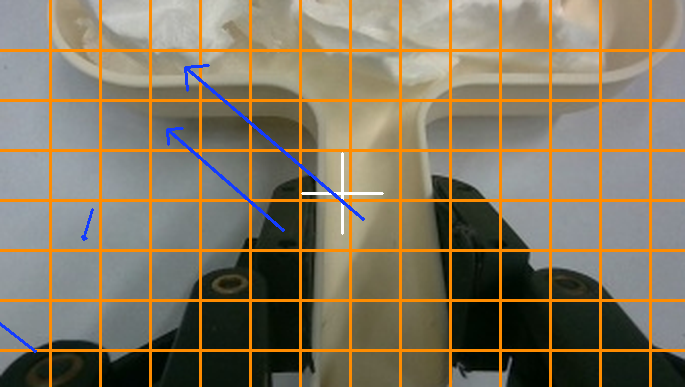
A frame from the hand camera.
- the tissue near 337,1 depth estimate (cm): 11.5
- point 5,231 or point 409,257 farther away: point 5,231
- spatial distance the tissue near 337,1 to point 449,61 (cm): 3.3
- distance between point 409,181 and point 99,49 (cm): 7.8
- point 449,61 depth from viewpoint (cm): 10.9
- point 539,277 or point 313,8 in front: point 539,277
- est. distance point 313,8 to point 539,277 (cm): 7.7
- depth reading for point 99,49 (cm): 10.2
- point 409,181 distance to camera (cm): 9.7
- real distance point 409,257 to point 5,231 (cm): 12.6
